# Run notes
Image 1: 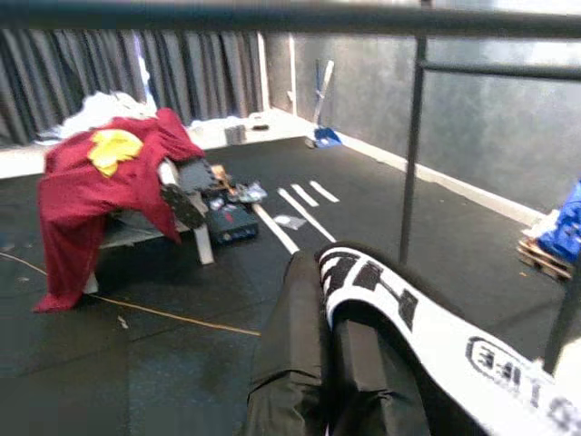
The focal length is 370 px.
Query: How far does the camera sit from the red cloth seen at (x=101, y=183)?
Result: about 1.20 m
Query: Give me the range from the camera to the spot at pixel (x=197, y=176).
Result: about 1.32 m
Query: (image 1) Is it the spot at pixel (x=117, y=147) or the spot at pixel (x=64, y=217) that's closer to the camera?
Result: the spot at pixel (x=64, y=217)
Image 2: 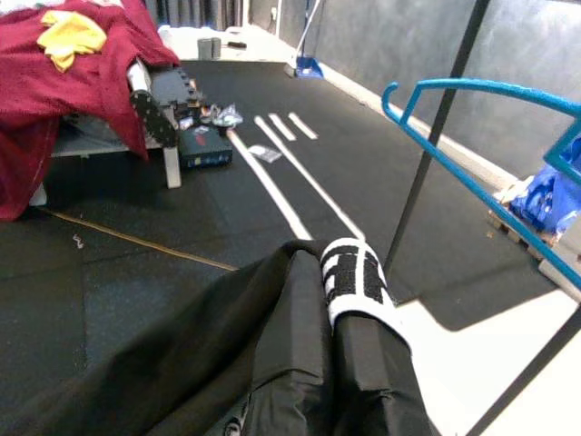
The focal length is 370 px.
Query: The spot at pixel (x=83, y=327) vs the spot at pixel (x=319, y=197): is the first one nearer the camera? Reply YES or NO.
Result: YES
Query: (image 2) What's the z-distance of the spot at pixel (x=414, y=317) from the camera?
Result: about 1.09 m
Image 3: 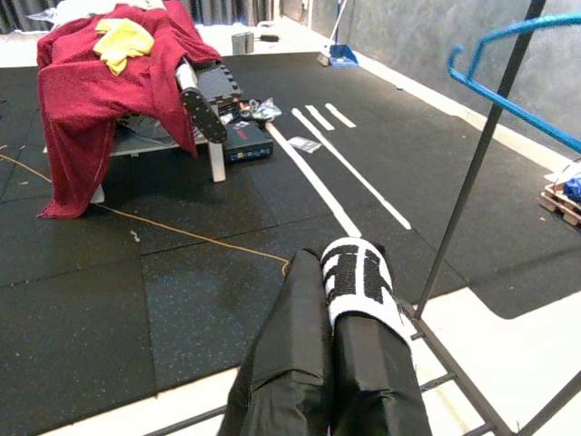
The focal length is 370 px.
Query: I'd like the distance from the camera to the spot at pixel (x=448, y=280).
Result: about 1.13 m
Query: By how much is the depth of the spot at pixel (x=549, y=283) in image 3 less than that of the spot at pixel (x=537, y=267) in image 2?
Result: 0.22 m
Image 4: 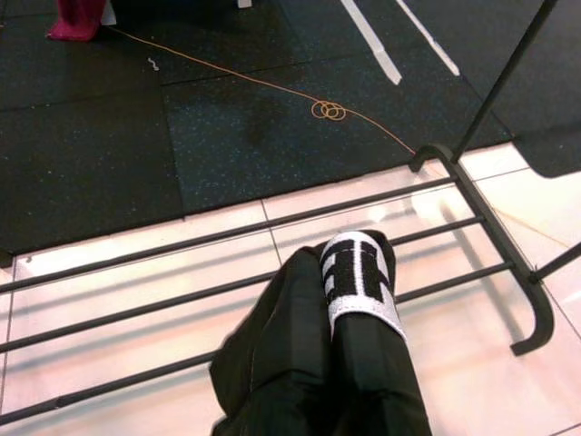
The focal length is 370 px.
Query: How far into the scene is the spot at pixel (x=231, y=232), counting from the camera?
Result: about 0.69 m
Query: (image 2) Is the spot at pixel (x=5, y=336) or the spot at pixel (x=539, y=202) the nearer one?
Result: the spot at pixel (x=5, y=336)
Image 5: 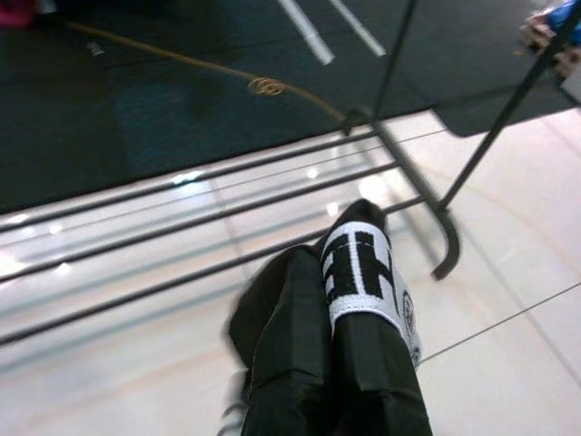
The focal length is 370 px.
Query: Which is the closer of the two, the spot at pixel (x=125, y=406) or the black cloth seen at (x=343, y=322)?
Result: the black cloth seen at (x=343, y=322)
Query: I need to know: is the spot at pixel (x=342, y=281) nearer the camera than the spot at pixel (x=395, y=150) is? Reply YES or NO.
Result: YES
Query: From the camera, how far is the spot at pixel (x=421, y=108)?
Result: about 1.16 m
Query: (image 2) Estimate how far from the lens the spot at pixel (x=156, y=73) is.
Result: about 1.18 m
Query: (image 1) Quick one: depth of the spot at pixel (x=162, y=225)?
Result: about 1.20 m
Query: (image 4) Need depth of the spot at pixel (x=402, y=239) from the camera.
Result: about 0.71 m
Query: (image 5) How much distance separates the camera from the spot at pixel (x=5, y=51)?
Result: about 1.07 m
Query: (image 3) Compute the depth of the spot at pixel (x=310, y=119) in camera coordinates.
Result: about 1.92 m
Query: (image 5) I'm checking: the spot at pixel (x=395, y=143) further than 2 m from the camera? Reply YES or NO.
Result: NO
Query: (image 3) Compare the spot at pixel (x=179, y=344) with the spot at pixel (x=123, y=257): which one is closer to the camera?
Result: the spot at pixel (x=179, y=344)
